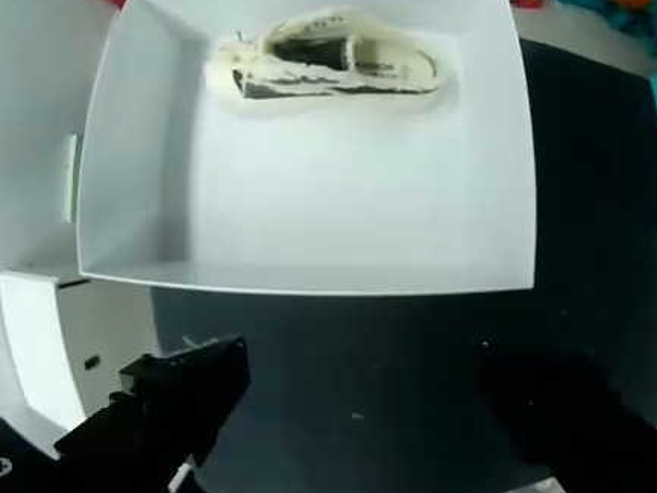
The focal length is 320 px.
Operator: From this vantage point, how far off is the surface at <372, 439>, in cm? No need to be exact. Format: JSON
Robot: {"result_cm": 36}
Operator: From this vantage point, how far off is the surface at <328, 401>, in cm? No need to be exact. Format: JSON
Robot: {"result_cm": 36}
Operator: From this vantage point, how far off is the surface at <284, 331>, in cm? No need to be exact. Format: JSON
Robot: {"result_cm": 36}
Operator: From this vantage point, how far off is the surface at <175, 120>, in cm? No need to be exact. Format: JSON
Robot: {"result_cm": 35}
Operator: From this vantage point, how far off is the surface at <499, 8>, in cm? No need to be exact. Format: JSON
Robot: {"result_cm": 19}
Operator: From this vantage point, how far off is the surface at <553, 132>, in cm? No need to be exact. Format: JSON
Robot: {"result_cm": 31}
